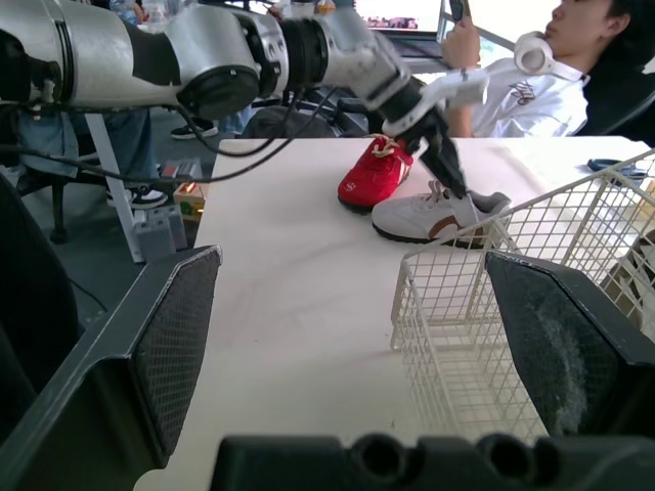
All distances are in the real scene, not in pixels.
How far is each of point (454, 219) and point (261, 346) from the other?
24.8 cm

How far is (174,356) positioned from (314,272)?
0.37m

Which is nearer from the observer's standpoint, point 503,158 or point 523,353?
point 523,353

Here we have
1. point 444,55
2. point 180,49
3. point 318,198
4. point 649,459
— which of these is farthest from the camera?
point 444,55

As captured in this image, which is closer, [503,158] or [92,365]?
[92,365]

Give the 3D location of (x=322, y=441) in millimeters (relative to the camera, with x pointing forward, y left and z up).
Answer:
(48, 1, -24)

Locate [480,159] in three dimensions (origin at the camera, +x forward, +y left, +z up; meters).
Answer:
(0.667, -0.256, 0.142)

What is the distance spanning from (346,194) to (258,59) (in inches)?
8.82

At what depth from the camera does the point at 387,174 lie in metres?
0.53

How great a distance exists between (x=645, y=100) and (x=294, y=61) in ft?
2.78

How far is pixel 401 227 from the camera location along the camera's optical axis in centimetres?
46.1

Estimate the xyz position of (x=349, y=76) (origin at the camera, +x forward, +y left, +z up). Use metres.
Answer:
(0.379, -0.020, 0.160)

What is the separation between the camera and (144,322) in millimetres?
63

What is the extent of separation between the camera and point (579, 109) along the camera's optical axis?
87.3 centimetres

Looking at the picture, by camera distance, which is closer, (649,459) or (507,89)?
(649,459)

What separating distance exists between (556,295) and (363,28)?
1.207 ft

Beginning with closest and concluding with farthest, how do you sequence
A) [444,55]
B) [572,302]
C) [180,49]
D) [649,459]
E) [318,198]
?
[649,459] → [572,302] → [180,49] → [318,198] → [444,55]

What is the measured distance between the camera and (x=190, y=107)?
1.069 feet

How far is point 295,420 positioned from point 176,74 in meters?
0.28

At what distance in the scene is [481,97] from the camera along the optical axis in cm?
41.7

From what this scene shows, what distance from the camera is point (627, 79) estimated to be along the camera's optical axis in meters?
0.87

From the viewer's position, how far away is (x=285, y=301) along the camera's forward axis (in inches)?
15.95

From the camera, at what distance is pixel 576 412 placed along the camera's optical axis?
0.07m
